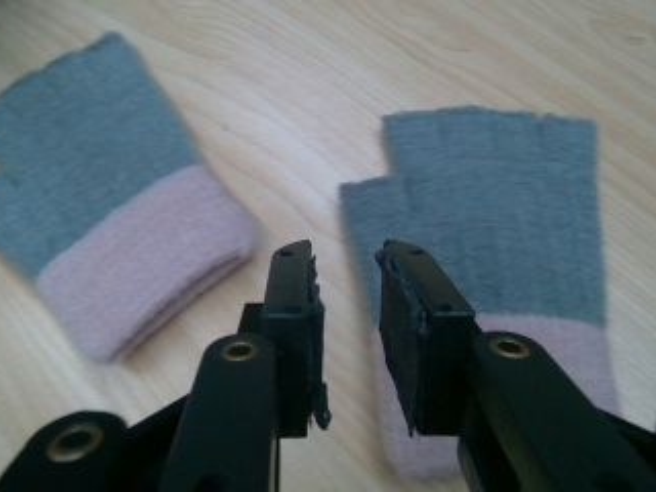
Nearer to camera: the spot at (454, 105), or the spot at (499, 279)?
Going with the spot at (499, 279).
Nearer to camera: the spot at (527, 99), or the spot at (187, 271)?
Going with the spot at (187, 271).
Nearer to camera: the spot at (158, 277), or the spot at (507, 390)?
Going with the spot at (507, 390).
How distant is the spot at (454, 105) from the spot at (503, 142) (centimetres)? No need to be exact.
Roughly 3 centimetres.
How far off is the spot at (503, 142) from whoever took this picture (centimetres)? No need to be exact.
20 centimetres, roughly.
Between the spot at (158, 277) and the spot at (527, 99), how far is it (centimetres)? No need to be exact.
Roughly 19 centimetres.
